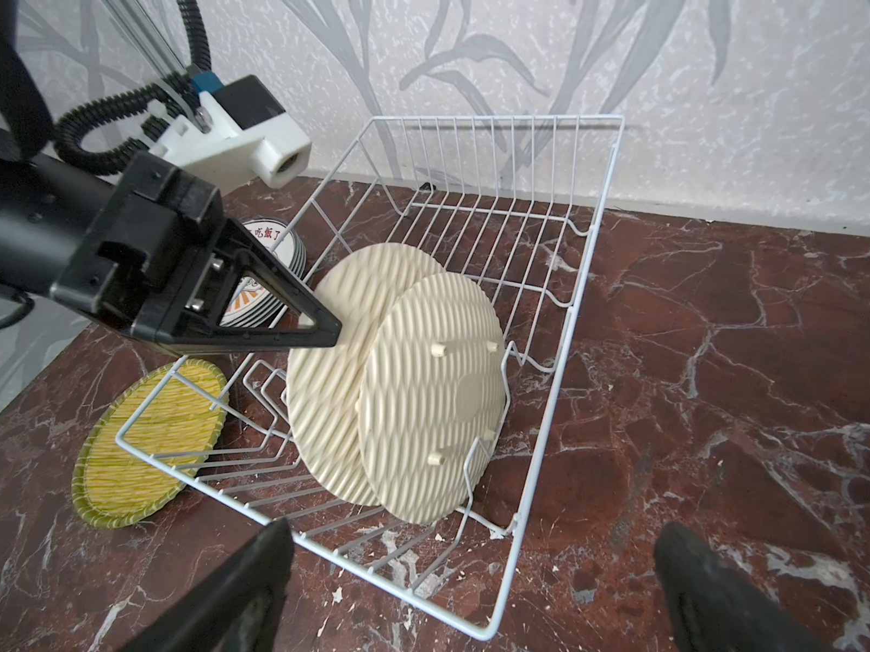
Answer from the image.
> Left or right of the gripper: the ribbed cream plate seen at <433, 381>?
Left
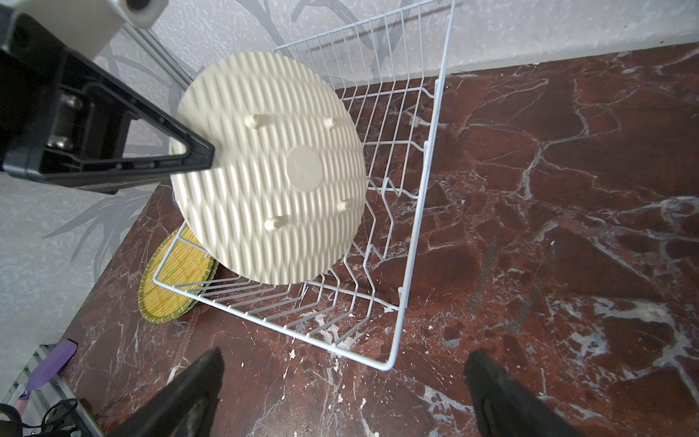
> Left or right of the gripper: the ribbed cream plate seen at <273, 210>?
Left
